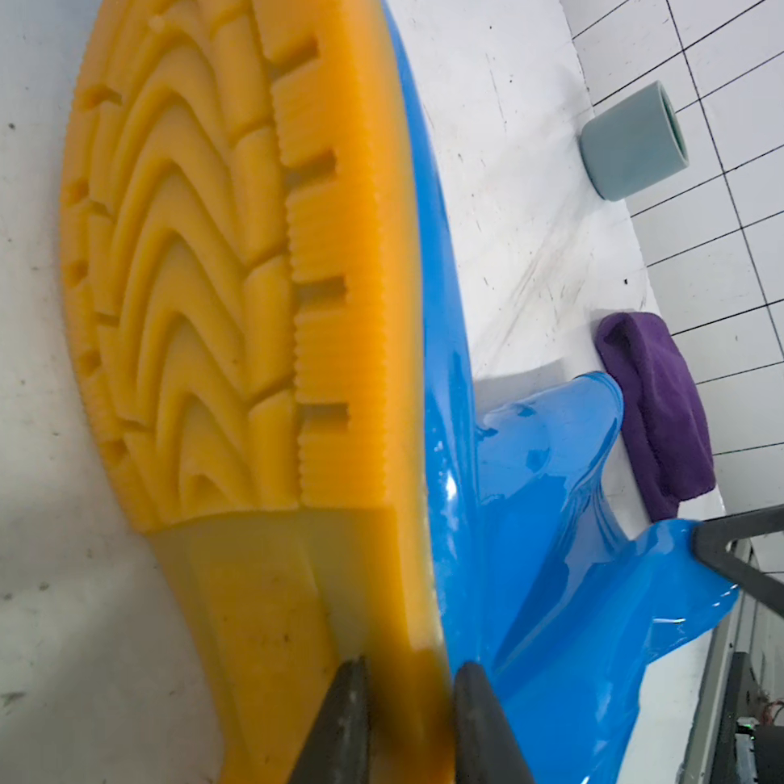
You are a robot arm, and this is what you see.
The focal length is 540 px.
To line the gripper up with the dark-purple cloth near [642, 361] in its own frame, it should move 0.183 m right and 0.071 m down.
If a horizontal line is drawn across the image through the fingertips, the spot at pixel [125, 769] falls below it.
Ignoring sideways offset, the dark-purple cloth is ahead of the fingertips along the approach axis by 0.274 m.
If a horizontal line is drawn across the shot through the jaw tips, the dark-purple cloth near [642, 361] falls above it.
